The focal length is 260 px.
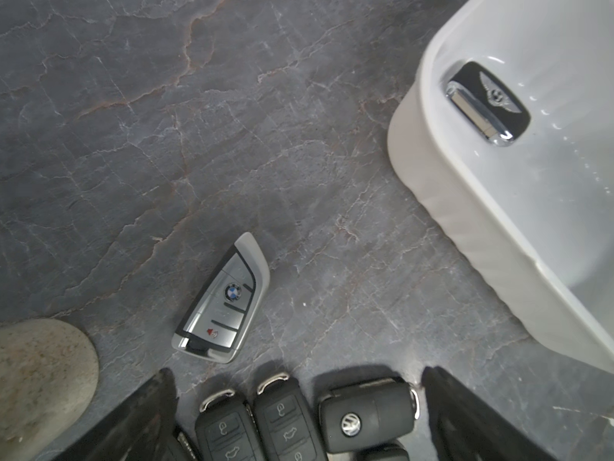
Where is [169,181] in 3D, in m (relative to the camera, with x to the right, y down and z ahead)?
(-0.094, -0.031, 0.173)

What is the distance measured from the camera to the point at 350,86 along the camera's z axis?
7.98 inches

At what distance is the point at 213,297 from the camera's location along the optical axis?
0.158m

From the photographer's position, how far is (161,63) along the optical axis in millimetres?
181

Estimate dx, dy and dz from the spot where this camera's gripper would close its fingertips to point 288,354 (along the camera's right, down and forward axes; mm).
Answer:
(-10, 28, 79)

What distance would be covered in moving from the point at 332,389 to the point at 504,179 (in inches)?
7.98

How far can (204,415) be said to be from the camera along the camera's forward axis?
150 millimetres

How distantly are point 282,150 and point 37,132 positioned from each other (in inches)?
6.25

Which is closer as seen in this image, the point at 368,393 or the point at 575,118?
the point at 368,393

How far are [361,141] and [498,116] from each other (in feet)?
0.342

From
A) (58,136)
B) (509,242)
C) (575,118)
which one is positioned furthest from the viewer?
(575,118)

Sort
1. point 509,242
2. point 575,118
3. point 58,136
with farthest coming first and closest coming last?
point 575,118 > point 58,136 > point 509,242

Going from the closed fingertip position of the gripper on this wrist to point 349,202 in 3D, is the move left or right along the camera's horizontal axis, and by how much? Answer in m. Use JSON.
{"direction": "right", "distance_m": 0.034}

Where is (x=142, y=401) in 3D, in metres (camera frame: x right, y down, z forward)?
(-0.049, 0.047, 0.074)

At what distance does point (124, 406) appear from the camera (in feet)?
0.236

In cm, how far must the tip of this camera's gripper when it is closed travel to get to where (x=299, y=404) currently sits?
7.9

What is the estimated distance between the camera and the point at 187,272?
0.169m

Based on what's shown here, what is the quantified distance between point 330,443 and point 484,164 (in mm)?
220

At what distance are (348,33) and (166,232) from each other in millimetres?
198

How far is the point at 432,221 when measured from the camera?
202 millimetres

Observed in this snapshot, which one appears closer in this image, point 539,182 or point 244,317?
point 244,317

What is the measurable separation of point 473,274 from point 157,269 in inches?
9.04

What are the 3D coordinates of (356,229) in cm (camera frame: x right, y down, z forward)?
(3.6, 0.0, 19.1)

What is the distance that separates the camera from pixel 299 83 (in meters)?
0.196

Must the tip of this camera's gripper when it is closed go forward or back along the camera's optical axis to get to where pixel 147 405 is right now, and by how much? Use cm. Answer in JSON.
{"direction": "back", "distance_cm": 1.9}

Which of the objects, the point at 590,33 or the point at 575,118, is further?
the point at 575,118

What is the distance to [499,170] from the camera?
213 mm
